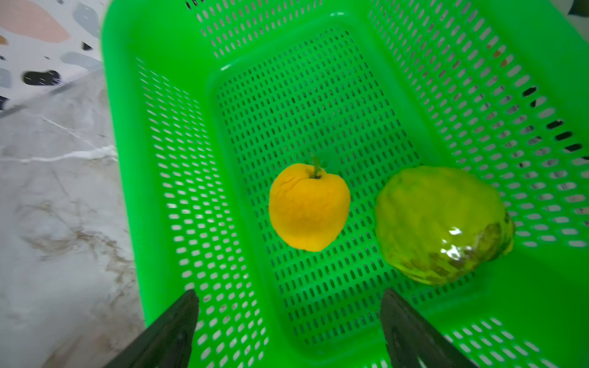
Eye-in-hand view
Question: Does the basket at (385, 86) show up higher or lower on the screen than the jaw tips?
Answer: In the photo, the basket at (385, 86) appears higher than the jaw tips.

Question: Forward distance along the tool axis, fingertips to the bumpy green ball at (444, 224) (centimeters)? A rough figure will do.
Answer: Around 3 centimeters to go.

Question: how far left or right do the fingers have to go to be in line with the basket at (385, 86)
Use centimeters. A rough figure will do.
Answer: 10 centimeters to the right, more or less.

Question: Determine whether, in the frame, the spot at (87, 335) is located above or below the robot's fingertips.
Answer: The spot at (87, 335) appears below the robot's fingertips in the frame.

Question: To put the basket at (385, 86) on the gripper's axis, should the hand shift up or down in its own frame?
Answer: Shift up.

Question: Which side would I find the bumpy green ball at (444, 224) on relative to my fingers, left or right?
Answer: Easy: right.

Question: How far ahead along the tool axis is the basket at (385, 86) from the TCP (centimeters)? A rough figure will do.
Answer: That'd be 17 centimeters.

